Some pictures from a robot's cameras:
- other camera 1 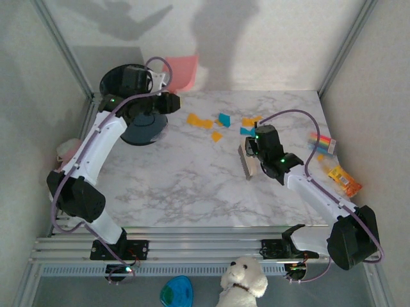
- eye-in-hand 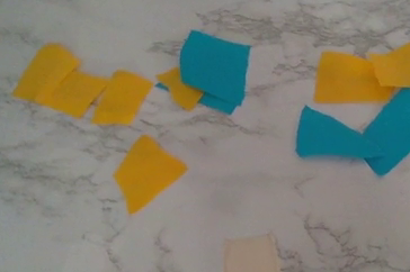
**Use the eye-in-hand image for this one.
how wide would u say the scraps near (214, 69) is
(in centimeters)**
I'd put it at 5.8 cm.

